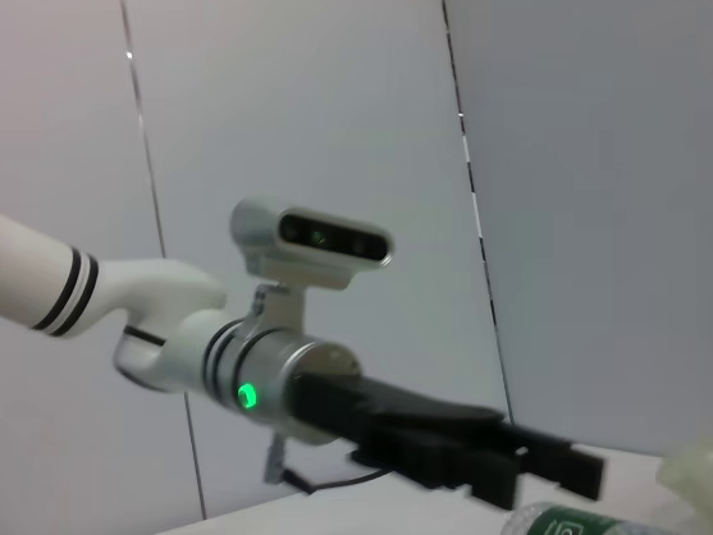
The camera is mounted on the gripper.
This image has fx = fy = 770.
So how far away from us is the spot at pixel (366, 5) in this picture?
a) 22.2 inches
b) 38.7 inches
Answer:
b
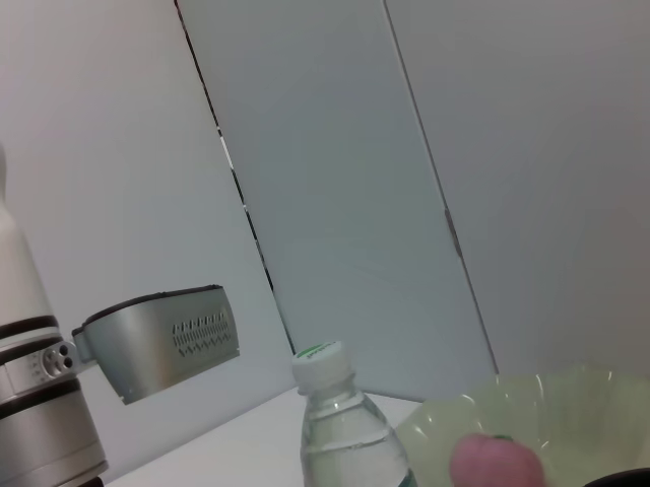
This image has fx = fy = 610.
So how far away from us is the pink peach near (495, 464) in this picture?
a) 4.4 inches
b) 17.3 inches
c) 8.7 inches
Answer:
b
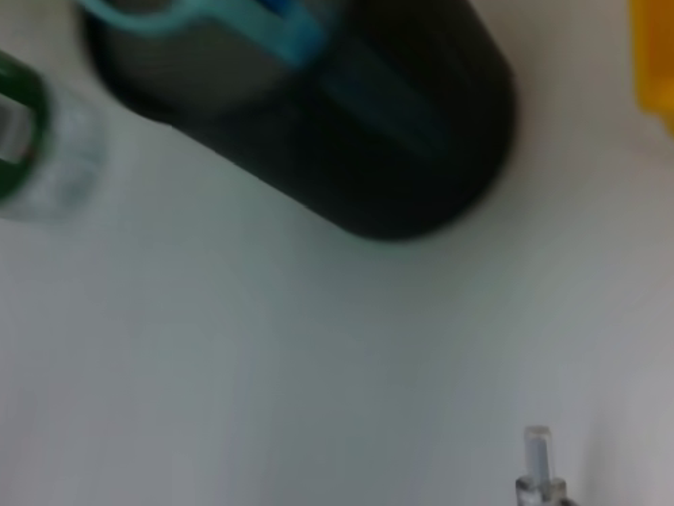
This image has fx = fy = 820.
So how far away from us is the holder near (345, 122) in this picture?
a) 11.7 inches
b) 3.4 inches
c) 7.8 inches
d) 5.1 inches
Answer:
c
